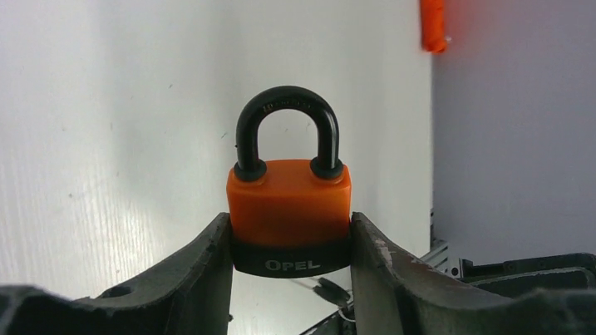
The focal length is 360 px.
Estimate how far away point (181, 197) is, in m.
0.386
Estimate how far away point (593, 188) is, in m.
0.655
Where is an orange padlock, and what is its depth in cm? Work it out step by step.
Location: (289, 205)
Edge pixels: (227, 182), (351, 181)
Span in pixels = √((351 − 227)² + (182 − 181)²) = 124 px
Actual span ≈ 4.1 cm
Depth = focal length × actual span / span in pixels = 360 × 4.1 / 124 = 11.9 cm
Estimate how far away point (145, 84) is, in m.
0.349
